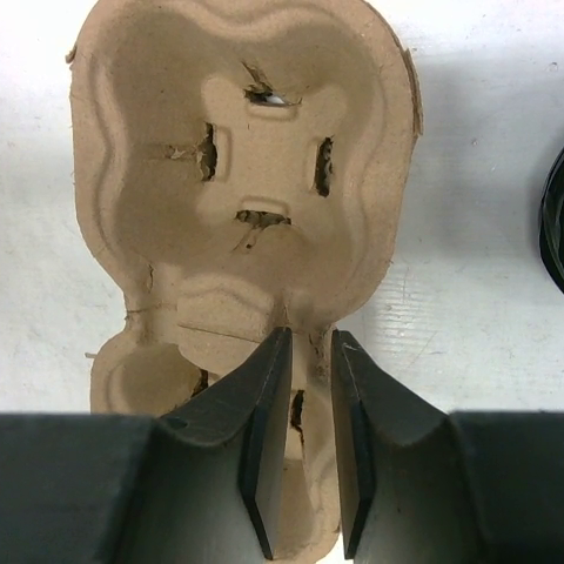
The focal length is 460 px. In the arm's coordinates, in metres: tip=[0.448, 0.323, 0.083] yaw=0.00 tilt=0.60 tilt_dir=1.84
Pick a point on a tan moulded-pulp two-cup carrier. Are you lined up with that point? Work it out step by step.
Tan moulded-pulp two-cup carrier: at (246, 129)
Spot straight below the gripper: (309, 337)
Offset right in the picture ≈ -0.033 m
Offset up in the picture ≈ 0.065 m
Picture right, in the arm's axes = (cos(yaw), sin(yaw)) = (cos(0.00), sin(0.00)) = (1.000, 0.000)
Picture up, in the arm's axes = (-sin(yaw), cos(yaw)) = (0.000, 1.000)
Move = offset right × picture right + offset up × picture up = -0.033 × (1.000, 0.000) + 0.065 × (0.000, 1.000) = (-0.033, 0.065) m
Goal = tip + move = (0.448, 0.323) + (-0.033, 0.065) = (0.415, 0.388) m
Length of the move = √((-0.033)² + 0.065²) = 0.073 m
Lined up (within 0.02 m)? 0.073 ≥ 0.02, so no
